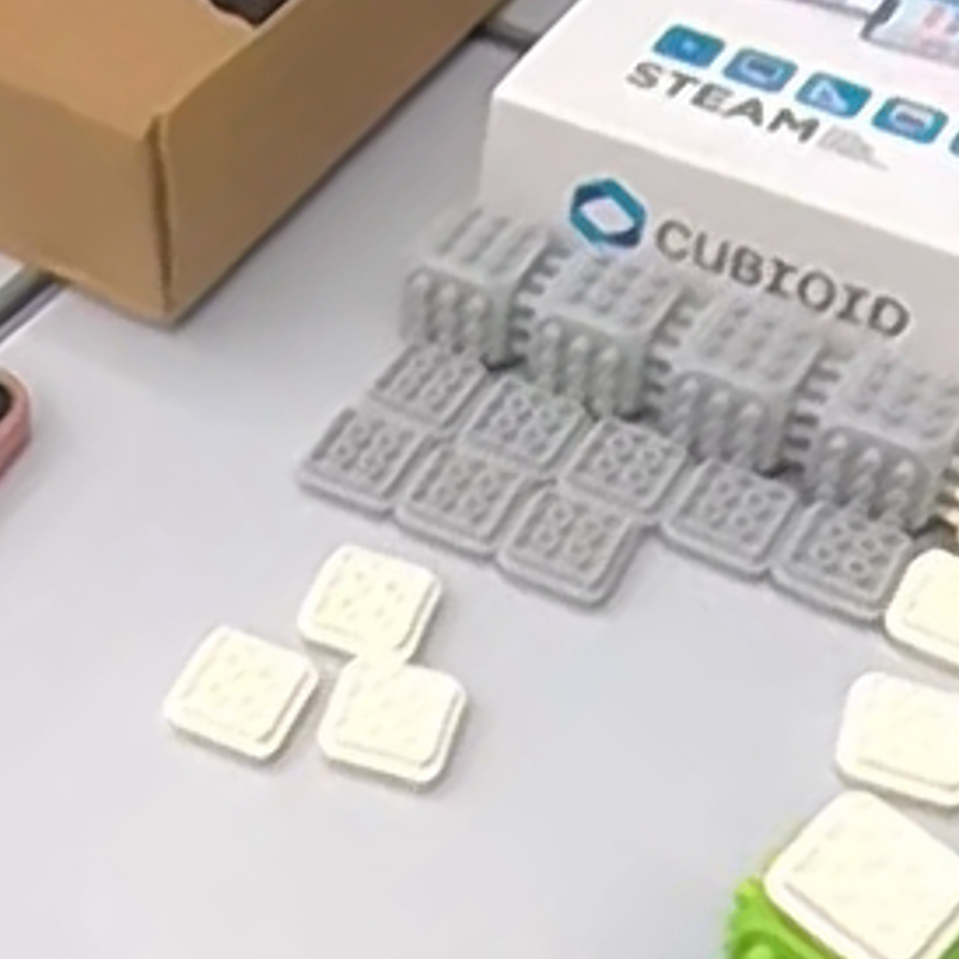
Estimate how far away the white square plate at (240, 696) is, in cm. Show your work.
Opposite edges: (184, 665), (299, 723)
Actual span: about 2.9 cm
Span in pixels = sqrt((299 - 184)^2 + (723 - 665)^2) = 129 px
Focal length: about 1970 px
Depth = focal length * actual span / span in pixels = 1970 * 2.9 / 129 = 44.3 cm
